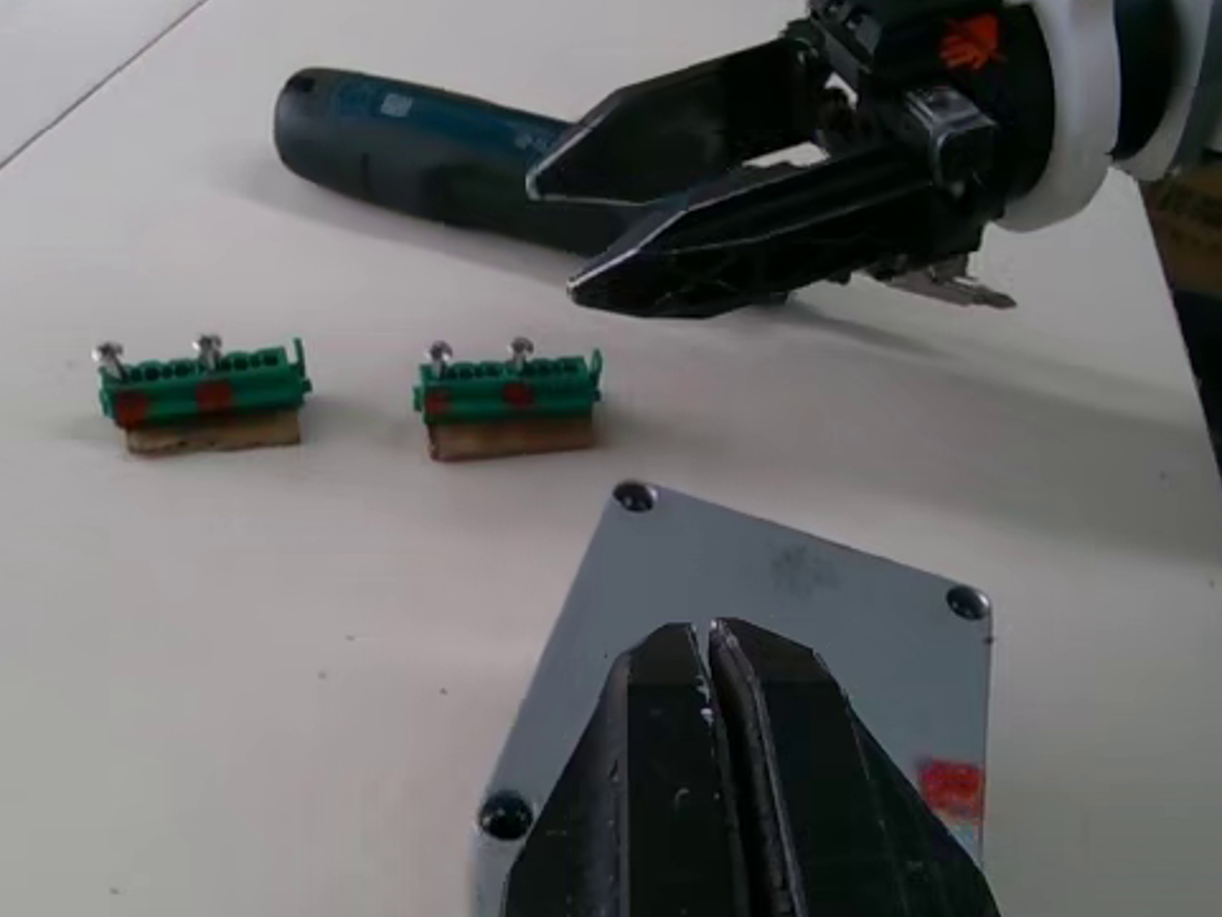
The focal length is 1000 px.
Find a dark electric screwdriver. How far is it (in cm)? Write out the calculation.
Pixel: (417, 151)
Endpoints: (442, 223), (474, 100)
Span in pixels = √((474 − 442)² + (223 − 100)²) = 127 px
True span ≈ 3.7 cm
Distance from the camera = focal length × true span ÷ span in pixels = 1000 × 3.7 ÷ 127 = 29.1 cm
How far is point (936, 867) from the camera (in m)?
0.064
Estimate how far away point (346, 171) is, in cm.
30.9
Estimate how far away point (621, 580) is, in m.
0.175
